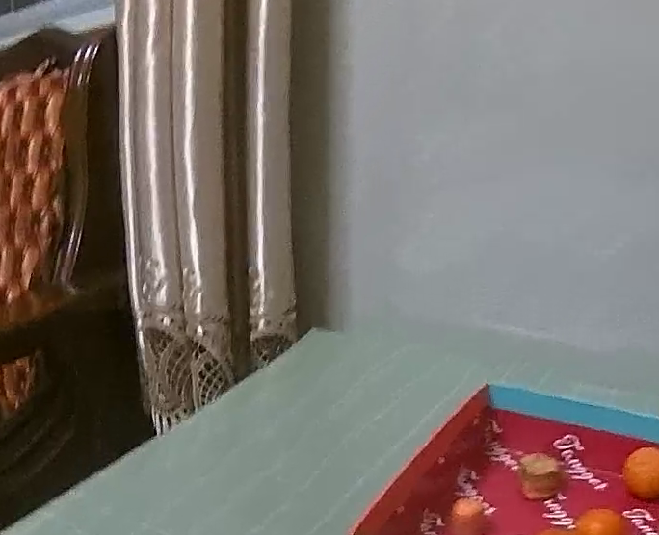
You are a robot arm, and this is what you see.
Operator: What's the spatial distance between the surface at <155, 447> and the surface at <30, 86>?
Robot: 60.6 cm
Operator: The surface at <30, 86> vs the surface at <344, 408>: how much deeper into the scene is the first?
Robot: 28.3 cm
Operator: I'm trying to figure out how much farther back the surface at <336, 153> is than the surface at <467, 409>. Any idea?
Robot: 33.1 cm
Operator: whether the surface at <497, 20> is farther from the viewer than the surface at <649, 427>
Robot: yep
